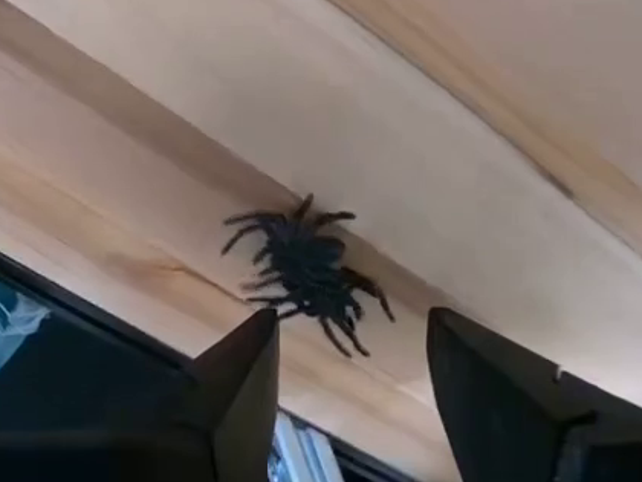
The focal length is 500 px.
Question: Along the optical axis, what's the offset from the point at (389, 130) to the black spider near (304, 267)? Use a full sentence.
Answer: The depth gap between the point at (389, 130) and the farther black spider near (304, 267) is 31 mm.

